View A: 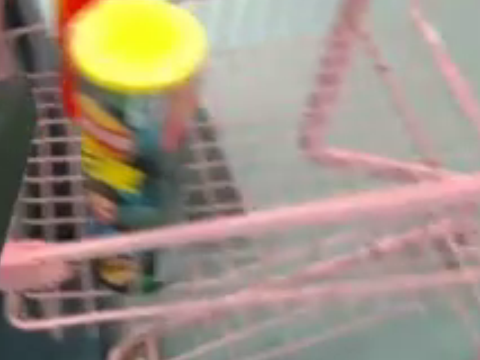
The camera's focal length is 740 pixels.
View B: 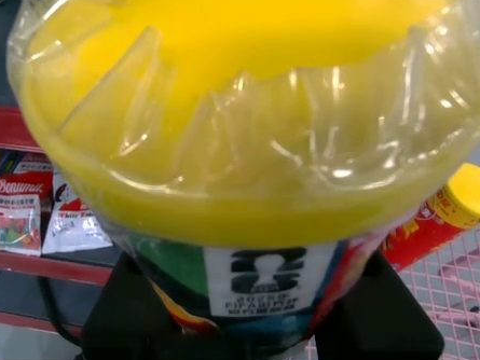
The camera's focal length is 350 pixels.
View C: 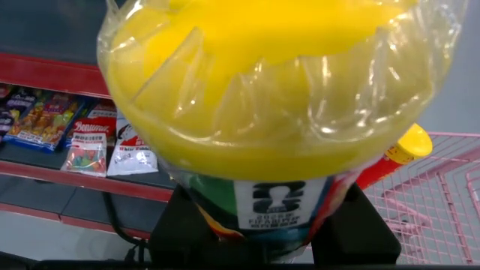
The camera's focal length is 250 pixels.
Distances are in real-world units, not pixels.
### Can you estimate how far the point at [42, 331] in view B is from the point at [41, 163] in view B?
0.560 m.

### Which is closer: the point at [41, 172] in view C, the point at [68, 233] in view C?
The point at [41, 172] in view C.

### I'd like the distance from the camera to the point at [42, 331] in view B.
0.985 m.

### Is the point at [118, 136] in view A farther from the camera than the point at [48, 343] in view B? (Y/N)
N.

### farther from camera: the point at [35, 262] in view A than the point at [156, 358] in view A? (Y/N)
N.

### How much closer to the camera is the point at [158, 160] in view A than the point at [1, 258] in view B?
0.244 m.

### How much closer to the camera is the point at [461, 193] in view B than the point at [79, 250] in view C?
0.585 m.

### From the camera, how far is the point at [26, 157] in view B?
0.754 m.

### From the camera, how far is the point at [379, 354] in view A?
1.099 m.

